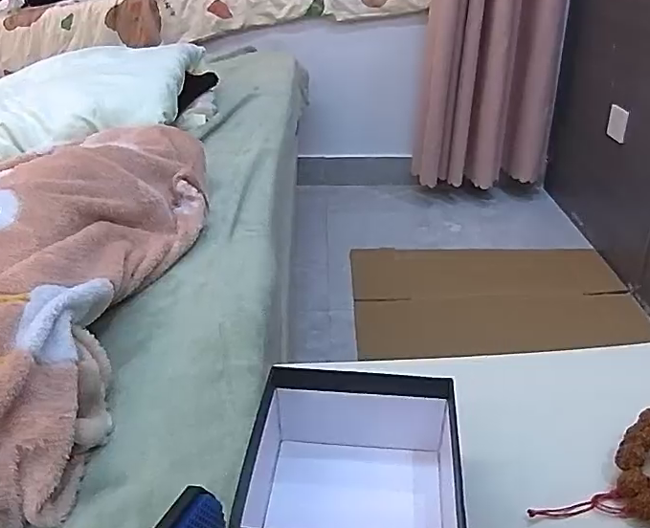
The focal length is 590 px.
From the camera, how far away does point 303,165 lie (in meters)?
1.928

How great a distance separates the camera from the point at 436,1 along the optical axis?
157.4cm

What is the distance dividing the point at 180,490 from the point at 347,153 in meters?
1.679

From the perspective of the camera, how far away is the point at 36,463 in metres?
0.314

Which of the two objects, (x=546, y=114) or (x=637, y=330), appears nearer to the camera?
(x=637, y=330)

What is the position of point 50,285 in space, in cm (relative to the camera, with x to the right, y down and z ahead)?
(-21.3, 1.1, 41.8)

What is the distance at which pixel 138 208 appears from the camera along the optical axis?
1.973ft

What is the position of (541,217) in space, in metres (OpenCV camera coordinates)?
(0.660, -0.152, 1.732)

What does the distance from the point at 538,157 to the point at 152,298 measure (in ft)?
5.152

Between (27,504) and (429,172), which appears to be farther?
(429,172)

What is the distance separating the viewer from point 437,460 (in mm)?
334

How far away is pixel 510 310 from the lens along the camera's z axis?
1286mm

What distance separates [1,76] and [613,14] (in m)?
1.905

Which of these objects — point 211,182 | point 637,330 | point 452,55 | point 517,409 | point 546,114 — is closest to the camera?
point 517,409

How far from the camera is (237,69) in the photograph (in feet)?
4.678

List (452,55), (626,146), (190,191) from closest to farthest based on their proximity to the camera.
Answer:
(190,191)
(626,146)
(452,55)

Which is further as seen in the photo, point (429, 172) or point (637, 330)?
point (429, 172)

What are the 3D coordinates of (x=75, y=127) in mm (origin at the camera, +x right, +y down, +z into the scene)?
(-378, -204, 807)

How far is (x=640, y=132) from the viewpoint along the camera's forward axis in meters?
1.277

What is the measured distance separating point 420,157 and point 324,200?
330mm

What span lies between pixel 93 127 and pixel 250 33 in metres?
1.050

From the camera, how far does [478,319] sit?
126.5 cm

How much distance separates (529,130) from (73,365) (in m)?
1.667
